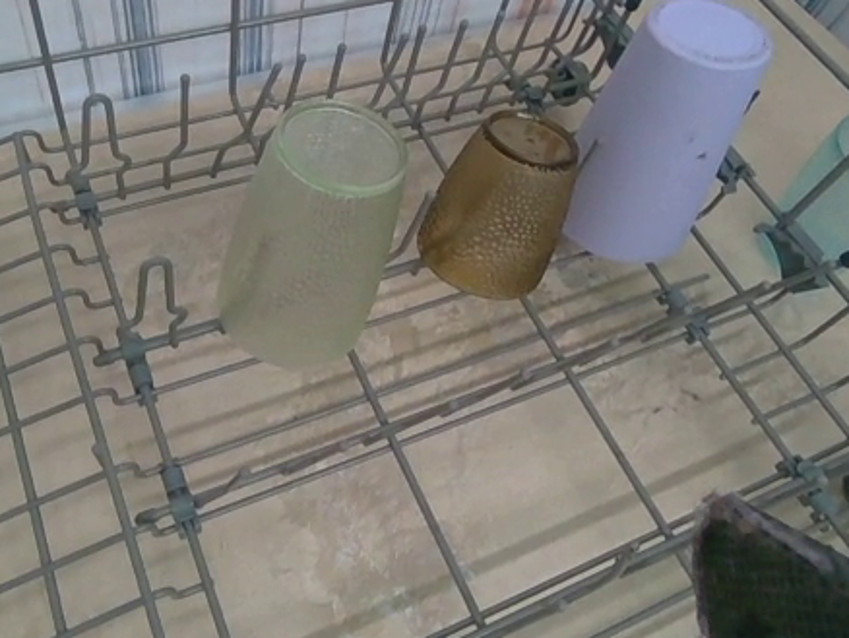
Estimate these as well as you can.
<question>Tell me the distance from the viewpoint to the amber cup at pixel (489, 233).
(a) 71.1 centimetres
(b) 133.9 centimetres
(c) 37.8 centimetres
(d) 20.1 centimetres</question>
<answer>c</answer>
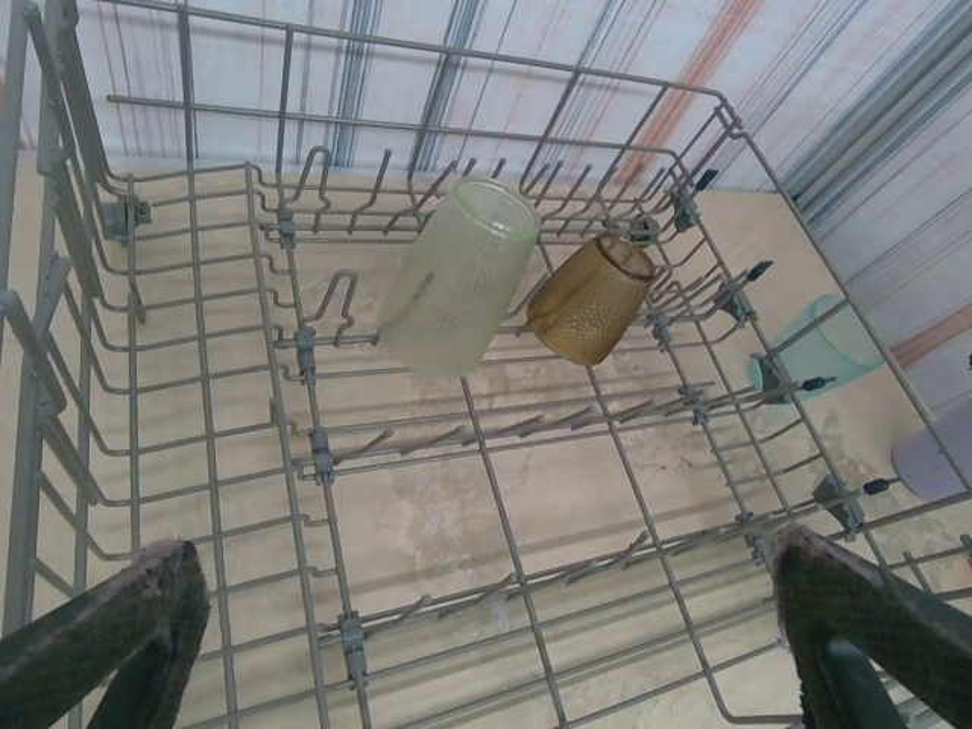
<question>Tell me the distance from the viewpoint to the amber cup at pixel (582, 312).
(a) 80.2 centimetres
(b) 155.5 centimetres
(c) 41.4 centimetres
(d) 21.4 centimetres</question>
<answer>c</answer>
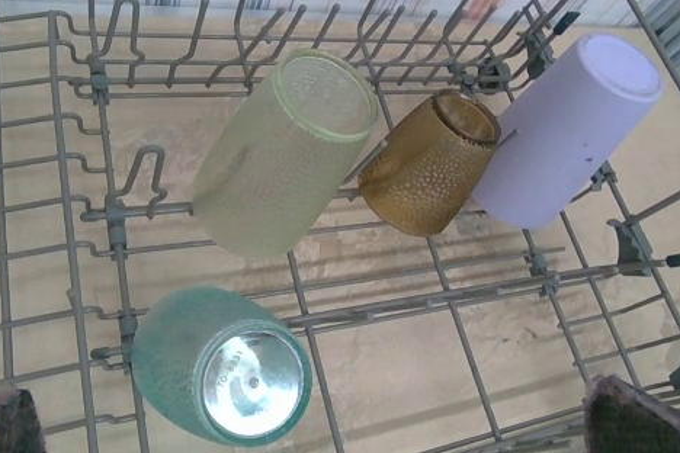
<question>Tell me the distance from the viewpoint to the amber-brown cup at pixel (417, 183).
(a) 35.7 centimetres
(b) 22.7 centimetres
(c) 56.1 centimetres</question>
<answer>a</answer>
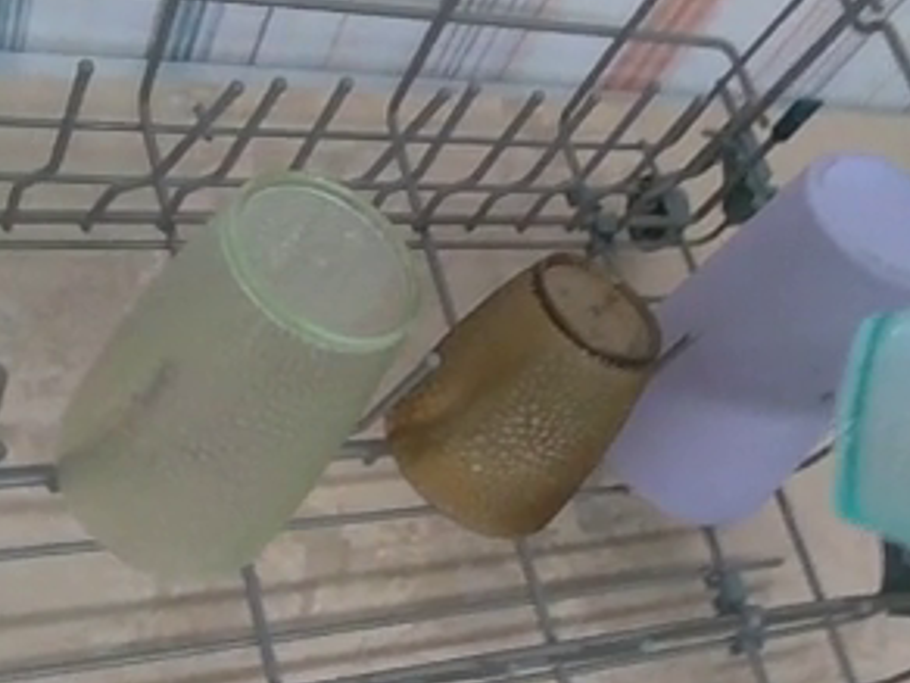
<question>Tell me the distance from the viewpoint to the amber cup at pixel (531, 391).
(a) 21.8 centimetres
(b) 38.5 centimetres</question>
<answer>b</answer>
